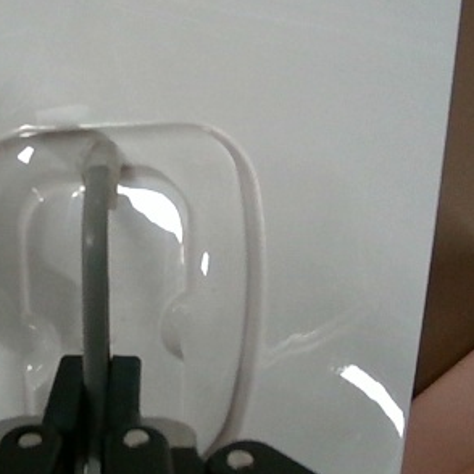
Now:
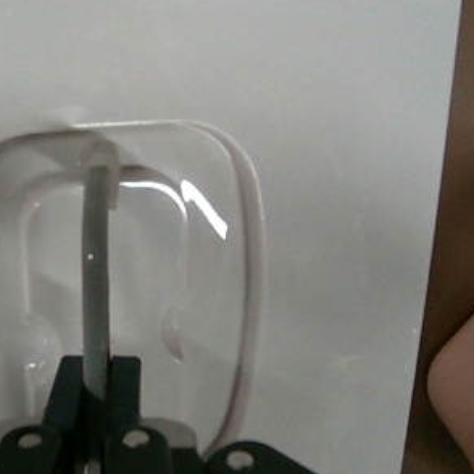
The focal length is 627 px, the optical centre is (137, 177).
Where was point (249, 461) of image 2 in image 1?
on the gripper
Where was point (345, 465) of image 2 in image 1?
out of view
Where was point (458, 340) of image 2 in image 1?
hidden
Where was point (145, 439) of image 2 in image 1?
on the gripper
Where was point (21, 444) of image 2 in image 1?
on the gripper
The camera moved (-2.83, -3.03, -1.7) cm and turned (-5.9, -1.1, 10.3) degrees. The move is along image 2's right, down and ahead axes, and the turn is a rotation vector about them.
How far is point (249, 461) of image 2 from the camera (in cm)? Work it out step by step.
Same point in image 1: it moves with the camera, so can't triangulate
Depth by eye ≈ 10.8 cm
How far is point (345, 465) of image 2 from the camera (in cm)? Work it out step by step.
Same point in image 1: out of view, so can't triangulate
Depth by eye ≈ 22.4 cm
